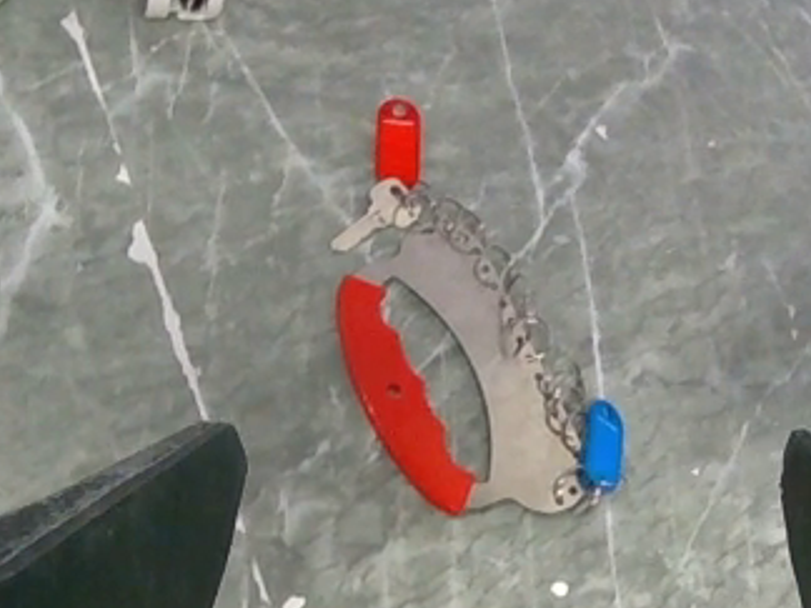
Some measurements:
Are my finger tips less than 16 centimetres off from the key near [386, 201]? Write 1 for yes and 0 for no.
0
